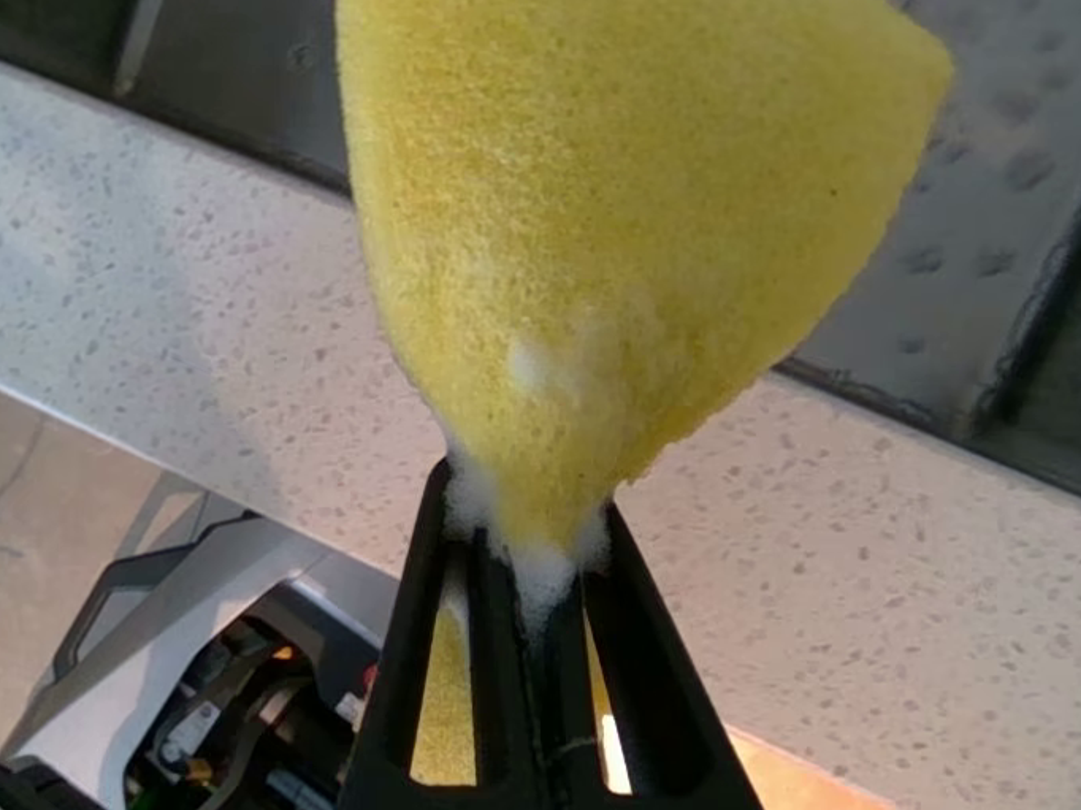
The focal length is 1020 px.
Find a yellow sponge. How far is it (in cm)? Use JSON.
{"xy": [636, 113], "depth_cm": 8.6}
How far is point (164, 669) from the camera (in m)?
1.07
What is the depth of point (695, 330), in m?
0.09
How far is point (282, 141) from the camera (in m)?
0.55
